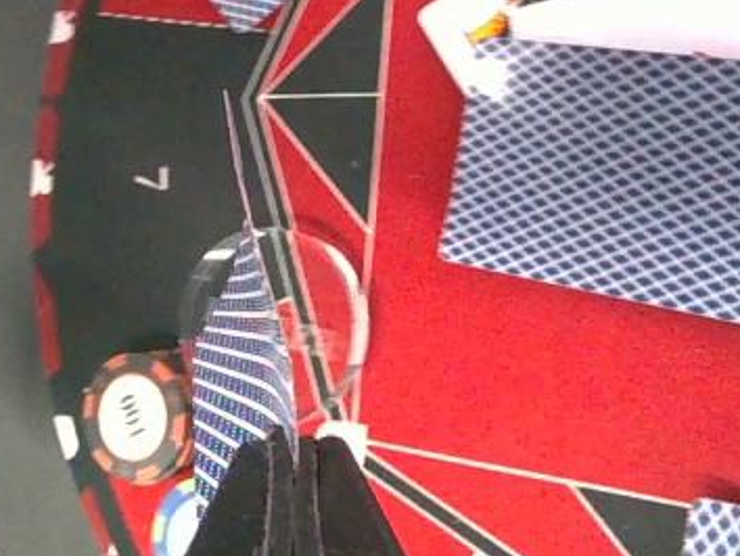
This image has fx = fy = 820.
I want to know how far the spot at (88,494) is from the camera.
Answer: 28 cm
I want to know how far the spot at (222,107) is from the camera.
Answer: 27 cm
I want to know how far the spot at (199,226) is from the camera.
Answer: 27 cm
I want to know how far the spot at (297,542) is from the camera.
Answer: 7 cm
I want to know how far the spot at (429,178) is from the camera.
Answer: 24 cm
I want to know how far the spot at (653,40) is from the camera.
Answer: 21 cm
